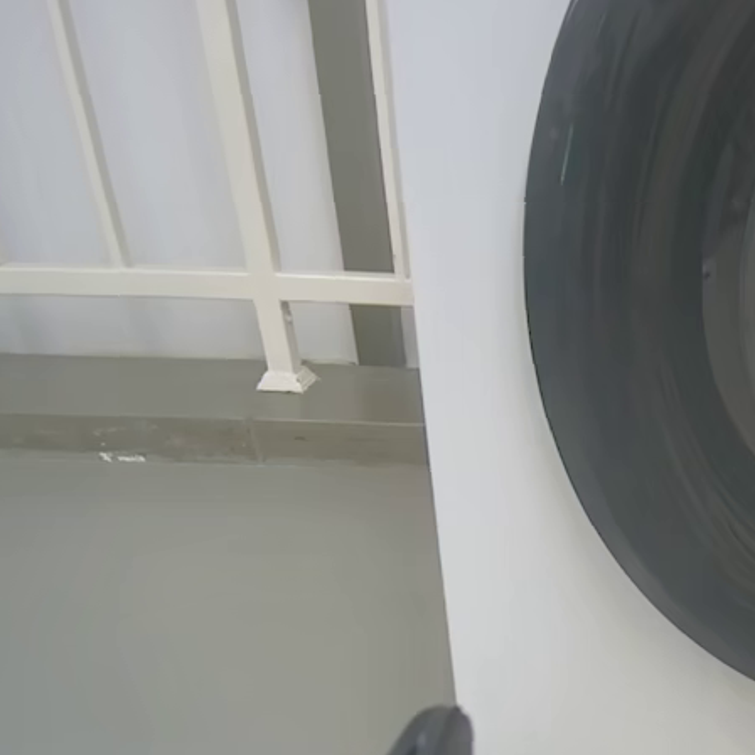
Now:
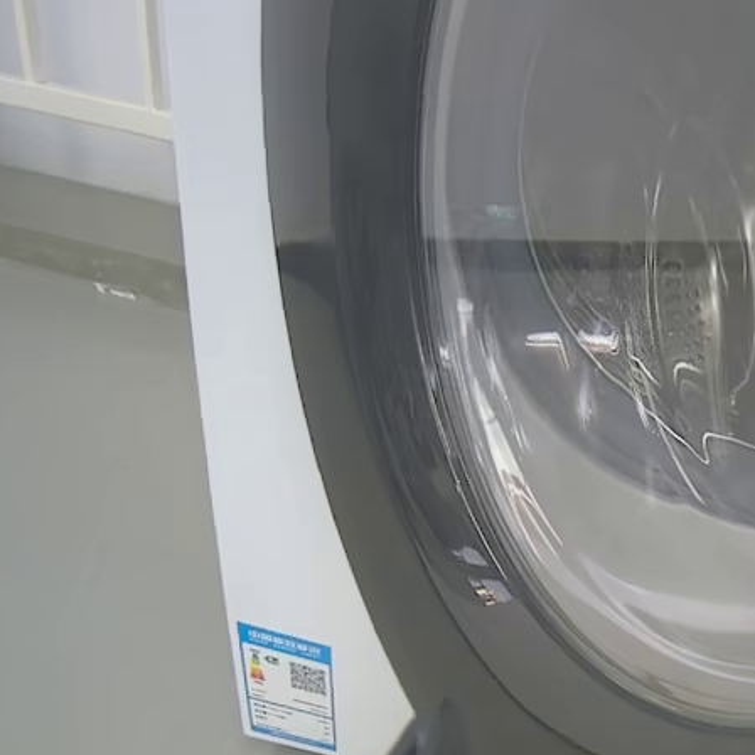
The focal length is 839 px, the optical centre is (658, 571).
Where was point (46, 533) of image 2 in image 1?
[175, 727]
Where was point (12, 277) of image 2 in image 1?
[8, 466]
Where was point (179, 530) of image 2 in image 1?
[305, 689]
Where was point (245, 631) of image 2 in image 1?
out of view
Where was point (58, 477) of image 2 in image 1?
[158, 666]
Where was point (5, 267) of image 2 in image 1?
out of view
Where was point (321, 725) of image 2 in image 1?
out of view
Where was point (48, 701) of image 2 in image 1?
out of view
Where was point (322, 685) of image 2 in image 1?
out of view
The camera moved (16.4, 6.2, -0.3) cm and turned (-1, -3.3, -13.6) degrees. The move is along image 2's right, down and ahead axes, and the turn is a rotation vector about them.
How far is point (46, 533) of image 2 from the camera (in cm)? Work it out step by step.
Match in image 1: (175, 727)
Lens distortion: too large to triangulate
Estimated depth: about 76.4 cm
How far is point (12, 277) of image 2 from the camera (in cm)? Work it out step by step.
Match in image 1: (8, 466)
Lens distortion: too large to triangulate
Estimated depth: about 117.7 cm
